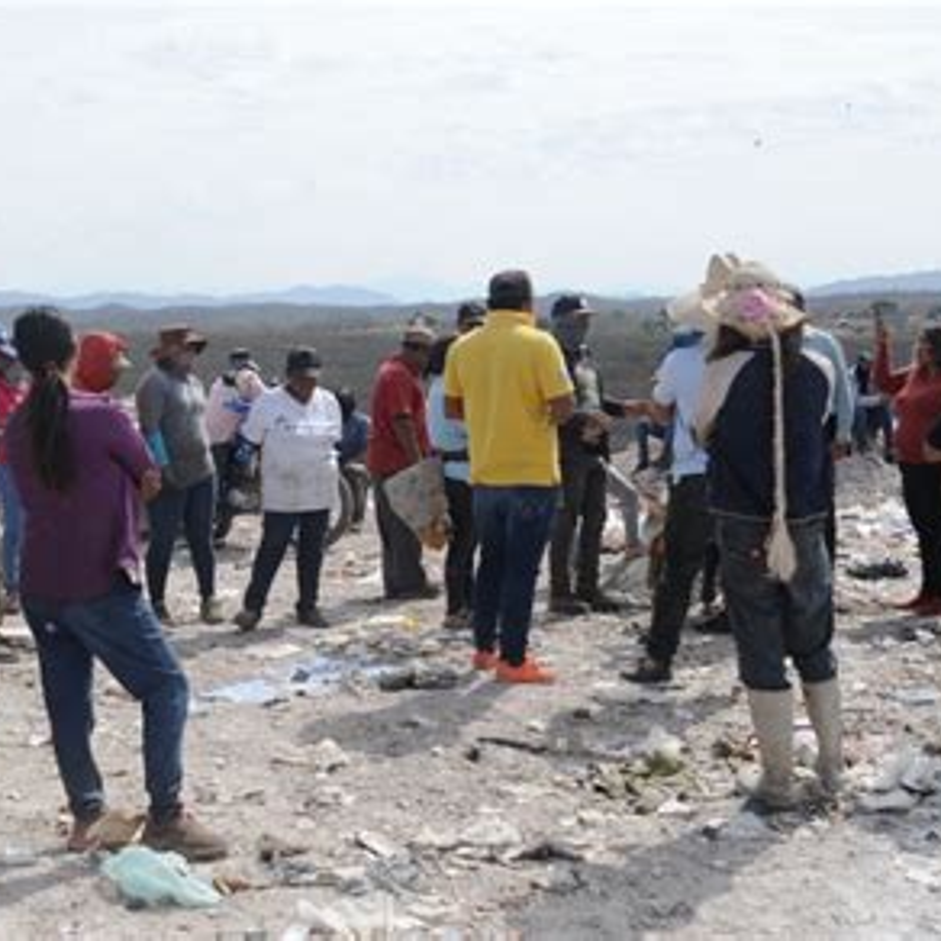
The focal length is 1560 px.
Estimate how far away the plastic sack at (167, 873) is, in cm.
496.9
